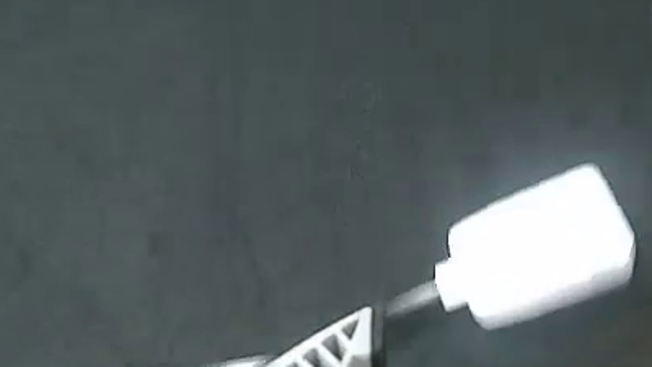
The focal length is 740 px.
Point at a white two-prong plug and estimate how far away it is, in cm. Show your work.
Location: (541, 247)
Endpoints: (438, 294), (624, 215)
Apparent span = √((624 - 438)² + (294 - 215)²) = 202 px
Actual span ≈ 5.7 cm
Depth = focal length × actual span / apparent span = 740 × 5.7 / 202 = 20.9 cm
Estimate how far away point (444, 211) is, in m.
0.24
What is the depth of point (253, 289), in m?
0.24
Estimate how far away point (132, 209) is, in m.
0.26
